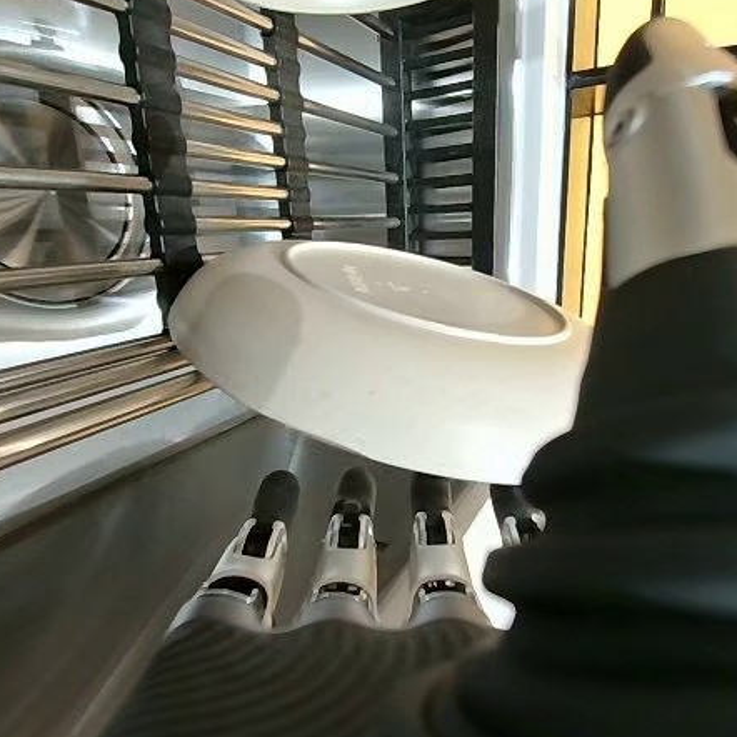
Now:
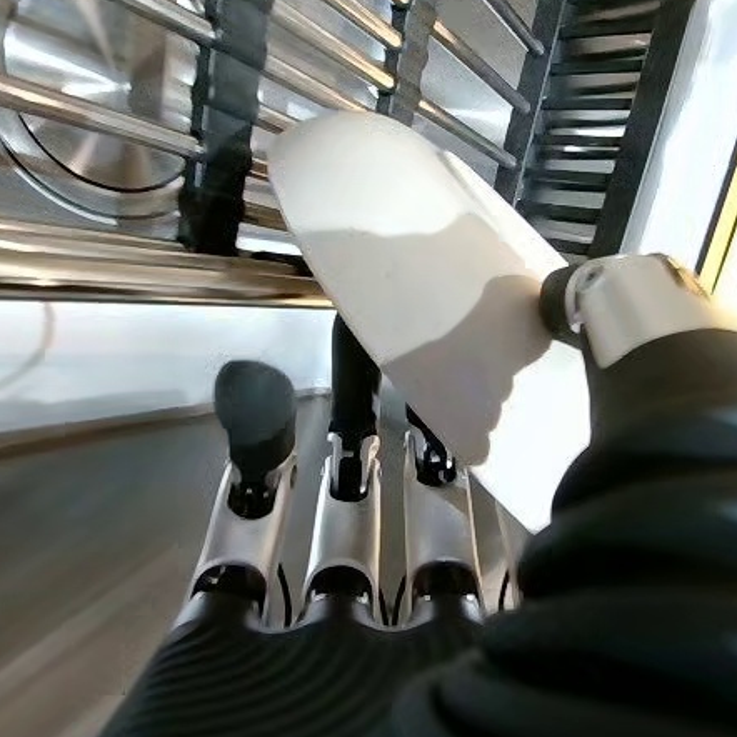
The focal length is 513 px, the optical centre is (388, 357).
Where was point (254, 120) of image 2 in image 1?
[195, 231]
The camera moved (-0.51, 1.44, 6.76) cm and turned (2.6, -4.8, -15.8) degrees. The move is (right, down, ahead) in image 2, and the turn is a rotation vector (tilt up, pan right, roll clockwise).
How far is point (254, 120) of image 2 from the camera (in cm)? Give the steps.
Same point in image 1: (195, 231)
Lens distortion: small
Corrected for the turn = (195, 231) rotated by (-2.6, 4.8, 15.8) degrees = (281, 218)
Parallax in y = 218 − 120 = 98 px
Pixels from centre = 218 − 357 = -139 px
Depth = (focal length × move down − pixels from centre × move ahead) / parallax = (513 × 1.44 − (-139) × 6.76) / 98 = (738.72 − (-939.64)) / 98 = 1678.36 / 98 = 17.1 cm
